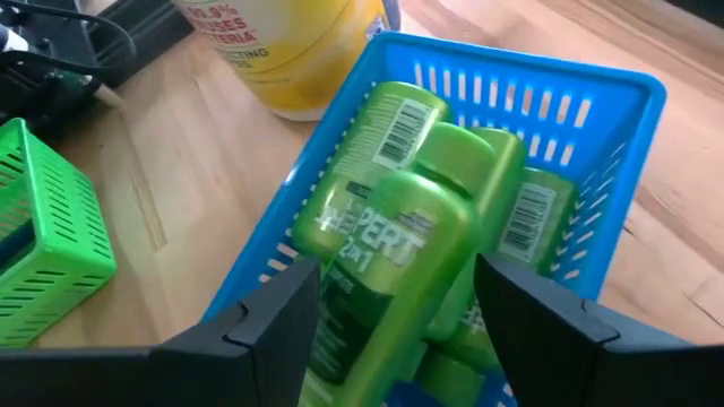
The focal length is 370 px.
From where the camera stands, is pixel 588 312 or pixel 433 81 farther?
pixel 433 81

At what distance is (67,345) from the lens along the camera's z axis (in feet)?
0.71

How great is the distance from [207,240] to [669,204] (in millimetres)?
230

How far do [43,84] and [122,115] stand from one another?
0.06 metres

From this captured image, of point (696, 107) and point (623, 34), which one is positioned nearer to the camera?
point (696, 107)

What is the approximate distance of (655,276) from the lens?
14.1 centimetres

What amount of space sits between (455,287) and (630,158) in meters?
0.07

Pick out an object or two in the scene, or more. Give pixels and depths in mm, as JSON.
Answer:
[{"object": "blue basket", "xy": [509, 68], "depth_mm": 138}]

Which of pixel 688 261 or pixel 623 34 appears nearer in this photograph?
pixel 688 261

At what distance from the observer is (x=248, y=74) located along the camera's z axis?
186 mm

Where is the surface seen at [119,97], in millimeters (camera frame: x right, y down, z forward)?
(-206, -87, 299)

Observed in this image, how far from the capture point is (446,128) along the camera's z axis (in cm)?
12.1

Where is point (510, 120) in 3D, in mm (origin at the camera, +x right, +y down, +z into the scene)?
(61, -35, 156)

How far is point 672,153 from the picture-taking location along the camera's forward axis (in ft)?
0.51

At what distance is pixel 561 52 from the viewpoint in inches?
7.64

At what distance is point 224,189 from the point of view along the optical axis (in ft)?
0.74

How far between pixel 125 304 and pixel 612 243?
0.807ft

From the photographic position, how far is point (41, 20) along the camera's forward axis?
31.7 centimetres
